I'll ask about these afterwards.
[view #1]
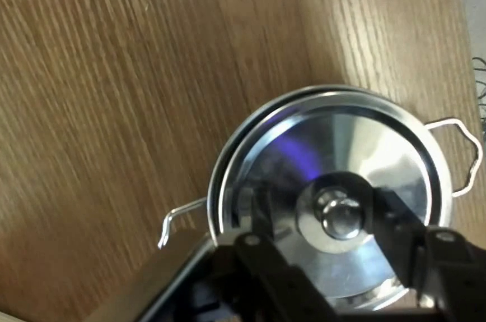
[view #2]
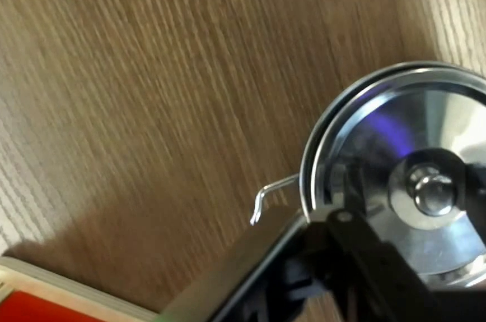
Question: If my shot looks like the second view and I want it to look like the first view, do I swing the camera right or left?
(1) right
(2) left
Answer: (1)

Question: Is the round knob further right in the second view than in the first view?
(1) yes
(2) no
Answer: (1)

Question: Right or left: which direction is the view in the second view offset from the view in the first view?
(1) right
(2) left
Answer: (2)

